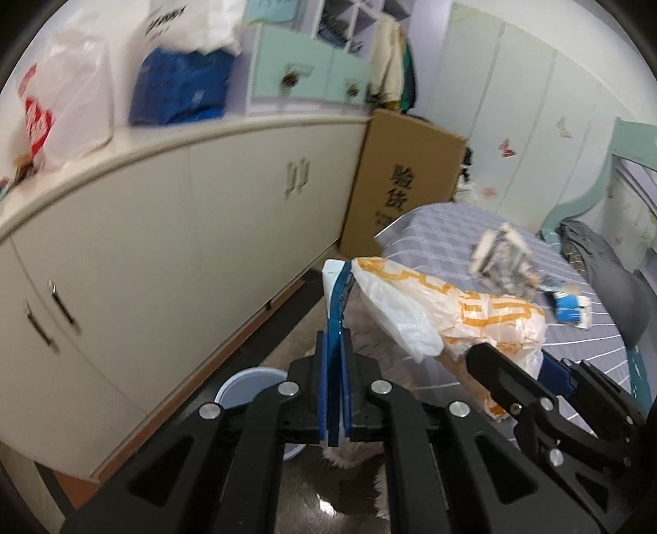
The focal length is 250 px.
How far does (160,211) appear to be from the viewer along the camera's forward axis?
0.40 m

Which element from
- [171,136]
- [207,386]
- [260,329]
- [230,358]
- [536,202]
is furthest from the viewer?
[536,202]

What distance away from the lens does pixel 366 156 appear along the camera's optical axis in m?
1.10

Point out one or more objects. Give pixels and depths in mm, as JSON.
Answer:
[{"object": "cardboard box", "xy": [406, 176], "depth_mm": 1067}, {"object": "long cream cabinet", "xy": [184, 229], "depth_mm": 485}]

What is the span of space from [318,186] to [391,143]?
420mm

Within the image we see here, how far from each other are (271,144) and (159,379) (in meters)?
0.75

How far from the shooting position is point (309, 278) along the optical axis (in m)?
1.29

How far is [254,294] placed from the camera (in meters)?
0.90

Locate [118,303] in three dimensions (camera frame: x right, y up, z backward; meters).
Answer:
(-0.435, -0.059, -0.380)

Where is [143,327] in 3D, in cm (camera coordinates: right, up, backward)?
(-44.2, -12.5, -46.8)

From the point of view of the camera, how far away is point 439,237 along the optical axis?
34.7 cm

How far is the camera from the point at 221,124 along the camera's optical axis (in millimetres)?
462

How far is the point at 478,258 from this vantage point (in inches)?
12.12

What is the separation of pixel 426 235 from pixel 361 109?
1.06 m

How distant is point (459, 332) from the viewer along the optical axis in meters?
0.10

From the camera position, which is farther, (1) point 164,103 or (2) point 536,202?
(2) point 536,202

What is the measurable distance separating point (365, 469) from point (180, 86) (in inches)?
47.60

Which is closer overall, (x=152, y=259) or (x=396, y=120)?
(x=152, y=259)
